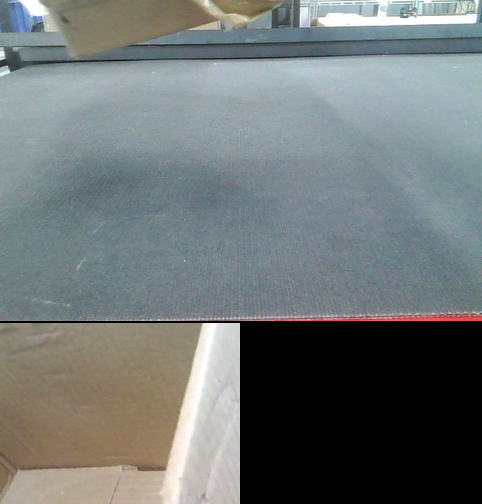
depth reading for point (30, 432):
41.1 cm.
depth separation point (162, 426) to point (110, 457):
7.2 cm.
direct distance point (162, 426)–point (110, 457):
9.1 cm.
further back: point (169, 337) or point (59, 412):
Point (59, 412).
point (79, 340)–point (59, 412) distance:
9.0 cm.
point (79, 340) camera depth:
30.5 cm.
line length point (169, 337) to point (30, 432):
20.1 cm.
